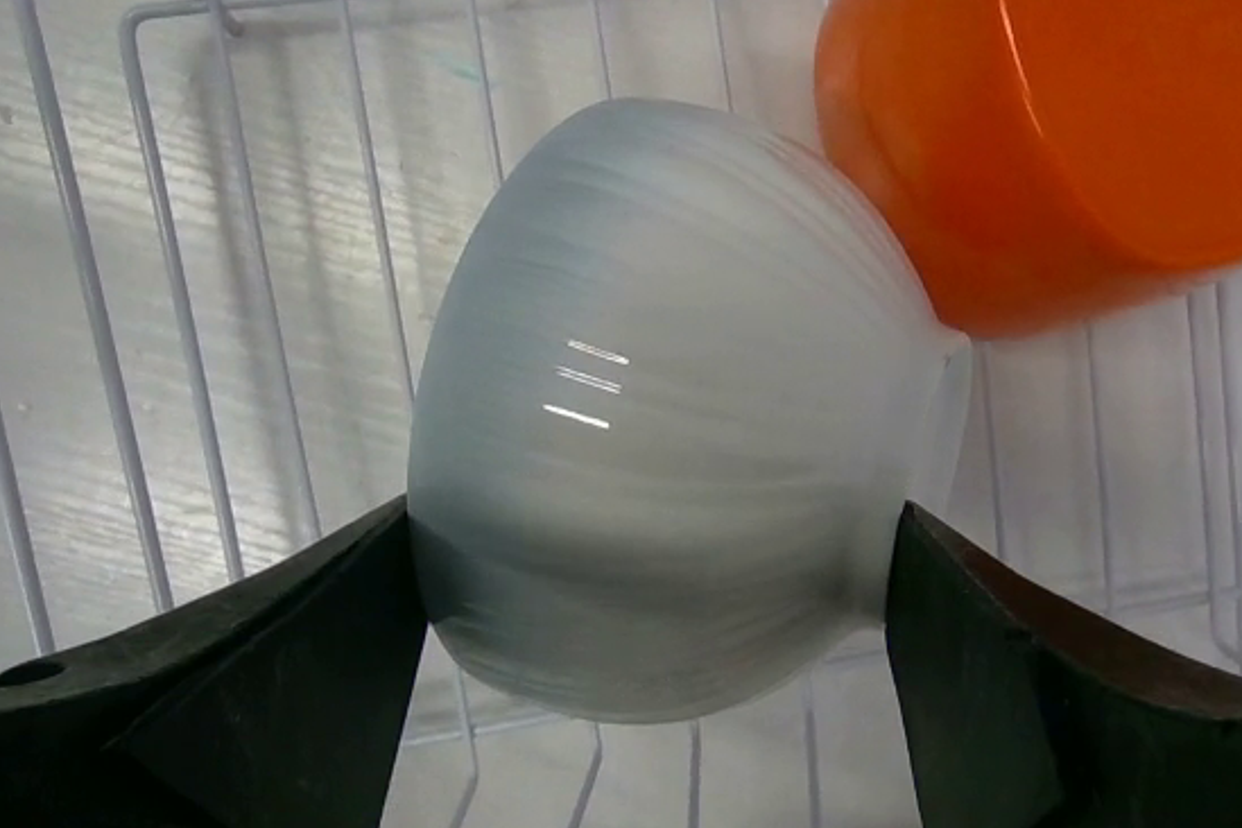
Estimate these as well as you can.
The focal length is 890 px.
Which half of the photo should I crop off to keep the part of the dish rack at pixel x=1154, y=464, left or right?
left
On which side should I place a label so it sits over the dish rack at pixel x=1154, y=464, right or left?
right
